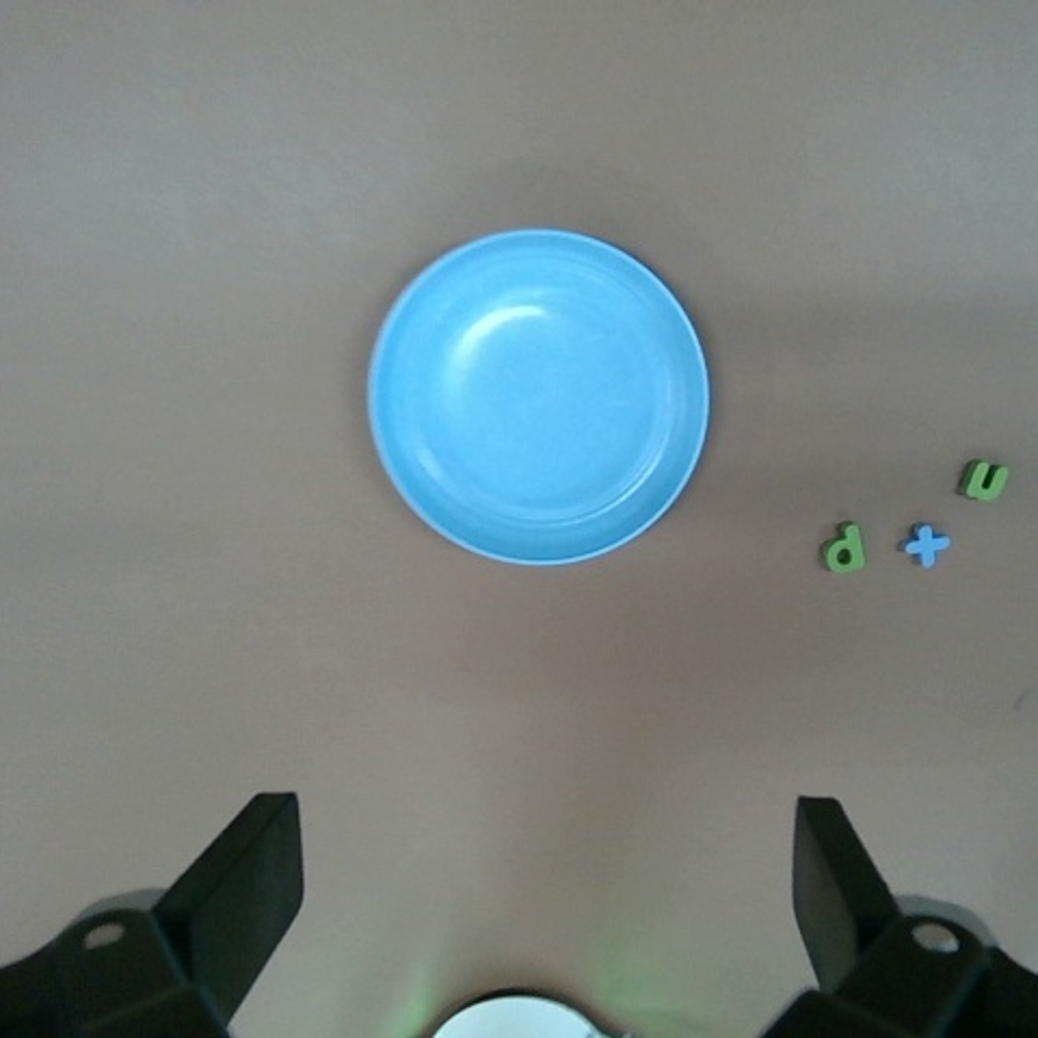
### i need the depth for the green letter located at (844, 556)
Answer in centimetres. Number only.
56.5

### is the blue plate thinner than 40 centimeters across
Yes

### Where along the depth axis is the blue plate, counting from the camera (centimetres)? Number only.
51.2

